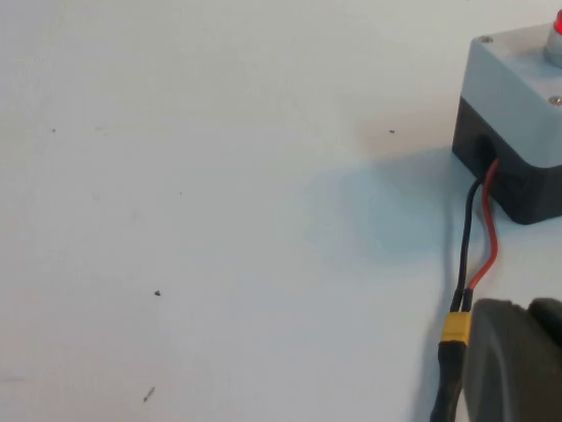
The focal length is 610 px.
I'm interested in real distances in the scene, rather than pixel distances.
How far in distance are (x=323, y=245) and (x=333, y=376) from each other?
75 mm

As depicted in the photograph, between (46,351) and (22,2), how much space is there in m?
0.392

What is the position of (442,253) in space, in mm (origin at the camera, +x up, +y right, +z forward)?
(-20, 77, 294)

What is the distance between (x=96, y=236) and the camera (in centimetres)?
31.8

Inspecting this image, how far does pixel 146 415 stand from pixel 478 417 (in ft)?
0.538

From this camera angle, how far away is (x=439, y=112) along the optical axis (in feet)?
1.248

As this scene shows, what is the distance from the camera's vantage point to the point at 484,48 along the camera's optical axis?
298 millimetres

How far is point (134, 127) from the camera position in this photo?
391 mm

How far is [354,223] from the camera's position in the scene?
1.028ft

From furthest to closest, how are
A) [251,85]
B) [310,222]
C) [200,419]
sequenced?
[251,85], [310,222], [200,419]

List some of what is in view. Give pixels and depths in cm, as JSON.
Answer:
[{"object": "yellow connector", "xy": [455, 327], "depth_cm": 25.4}]

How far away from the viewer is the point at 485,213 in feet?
1.014

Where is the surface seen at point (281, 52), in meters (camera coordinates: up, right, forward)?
(0.116, 0.000, 0.452)

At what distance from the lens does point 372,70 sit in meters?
0.423

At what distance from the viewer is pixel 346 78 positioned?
0.418m

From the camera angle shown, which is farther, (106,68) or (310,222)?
(106,68)

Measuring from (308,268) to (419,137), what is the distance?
0.398ft
